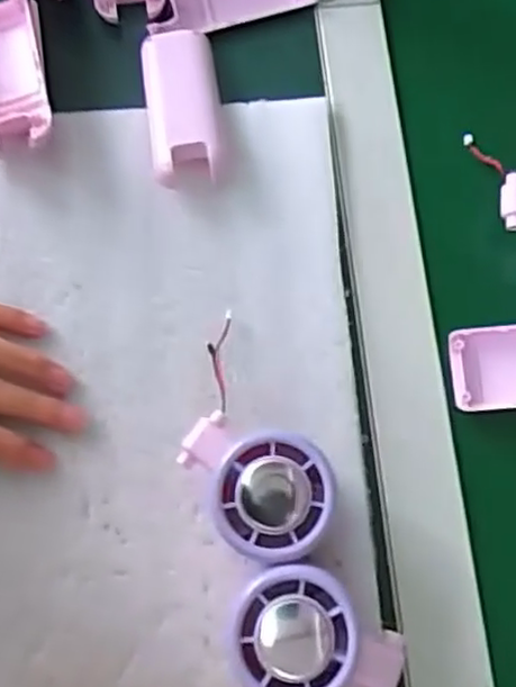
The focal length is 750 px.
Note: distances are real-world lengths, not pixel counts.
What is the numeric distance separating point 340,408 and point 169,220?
5.46 inches

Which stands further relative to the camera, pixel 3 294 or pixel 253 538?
pixel 3 294

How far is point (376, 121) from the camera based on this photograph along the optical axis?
0.461 m

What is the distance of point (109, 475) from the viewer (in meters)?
0.391

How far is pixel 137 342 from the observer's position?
404mm

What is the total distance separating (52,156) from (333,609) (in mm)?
293

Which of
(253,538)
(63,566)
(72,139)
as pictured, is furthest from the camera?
(72,139)

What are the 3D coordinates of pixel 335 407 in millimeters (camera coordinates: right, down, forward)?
(41, 33, 394)

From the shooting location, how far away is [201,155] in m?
0.416

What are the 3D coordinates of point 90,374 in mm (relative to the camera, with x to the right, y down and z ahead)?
(-88, 16, 403)

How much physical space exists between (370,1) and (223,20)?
3.73 inches

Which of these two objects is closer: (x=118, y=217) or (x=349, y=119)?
(x=118, y=217)

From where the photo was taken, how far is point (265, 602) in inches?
12.78

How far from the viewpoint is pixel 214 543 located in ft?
1.260

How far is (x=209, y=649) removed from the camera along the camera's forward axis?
14.60 inches

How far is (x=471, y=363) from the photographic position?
399mm

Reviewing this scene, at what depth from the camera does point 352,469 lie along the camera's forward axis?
0.387 metres

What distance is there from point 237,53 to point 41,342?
0.208 meters

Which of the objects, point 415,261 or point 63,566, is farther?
point 415,261

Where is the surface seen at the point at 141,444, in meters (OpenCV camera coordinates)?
(-0.060, 0.051, 0.394)

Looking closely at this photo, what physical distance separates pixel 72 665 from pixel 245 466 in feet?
0.429

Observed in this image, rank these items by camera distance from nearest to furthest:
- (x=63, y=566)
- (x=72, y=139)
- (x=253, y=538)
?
1. (x=253, y=538)
2. (x=63, y=566)
3. (x=72, y=139)

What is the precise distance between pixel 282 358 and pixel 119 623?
0.151 meters
